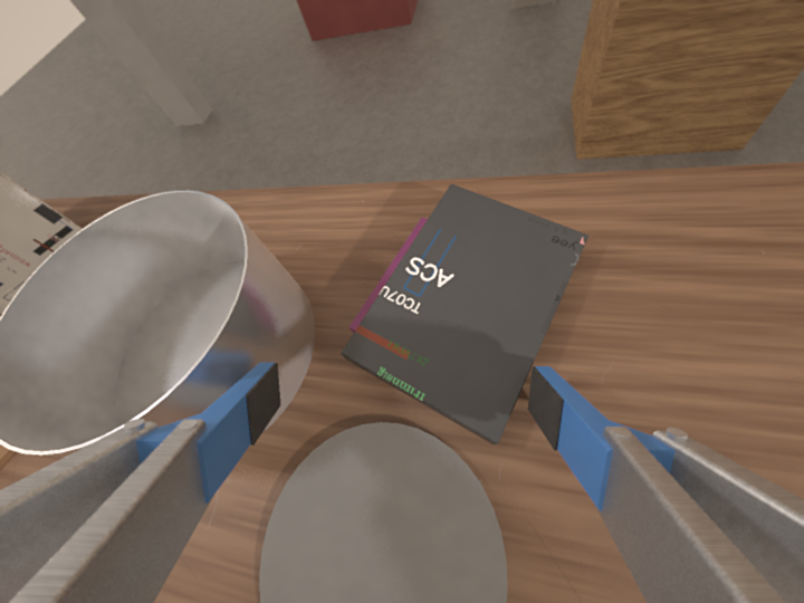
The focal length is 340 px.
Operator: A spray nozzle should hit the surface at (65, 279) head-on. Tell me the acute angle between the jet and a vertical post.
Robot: around 90°
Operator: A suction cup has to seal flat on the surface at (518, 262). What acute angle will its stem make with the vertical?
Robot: around 9°
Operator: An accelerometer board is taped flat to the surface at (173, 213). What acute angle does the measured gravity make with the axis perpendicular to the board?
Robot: around 90°
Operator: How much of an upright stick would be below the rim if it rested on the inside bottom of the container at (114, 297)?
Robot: around 5.9cm
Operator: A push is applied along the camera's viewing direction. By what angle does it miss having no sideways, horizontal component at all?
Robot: around 31°
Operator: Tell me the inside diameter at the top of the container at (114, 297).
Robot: around 12.1cm
